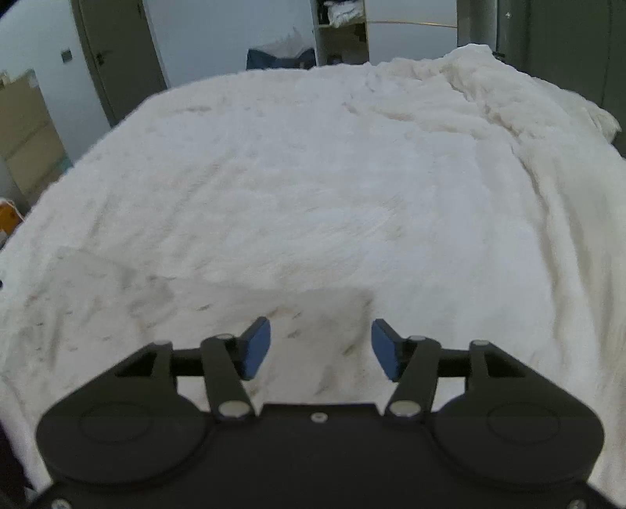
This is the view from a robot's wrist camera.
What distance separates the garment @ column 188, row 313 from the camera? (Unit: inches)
13.0 inches.
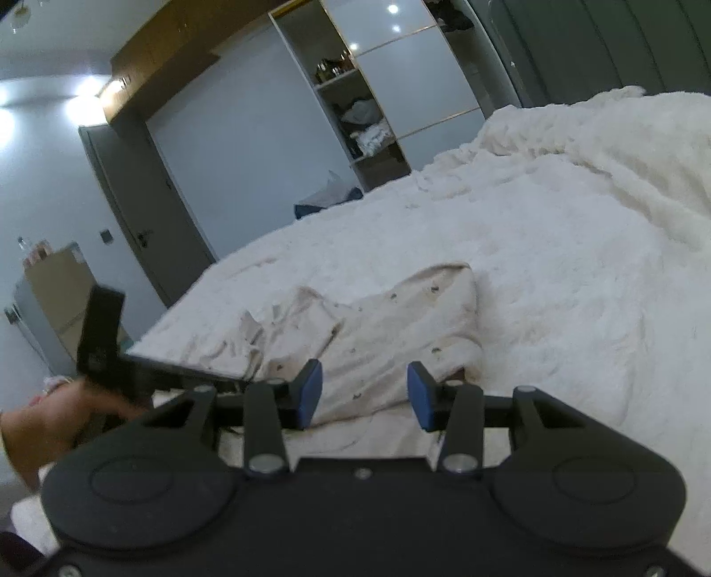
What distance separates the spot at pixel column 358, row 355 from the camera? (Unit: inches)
12.3 inches.
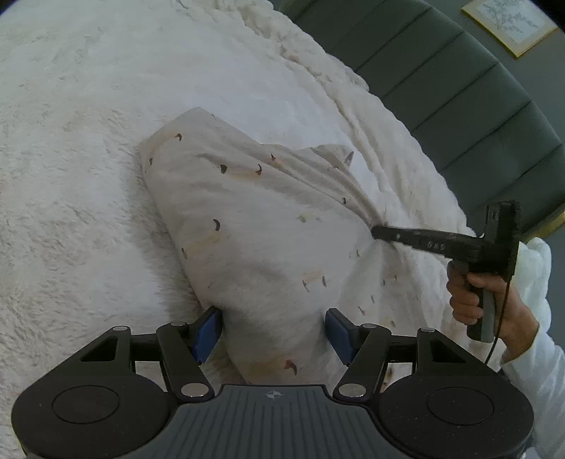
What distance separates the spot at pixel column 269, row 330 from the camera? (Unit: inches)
5.2 inches.
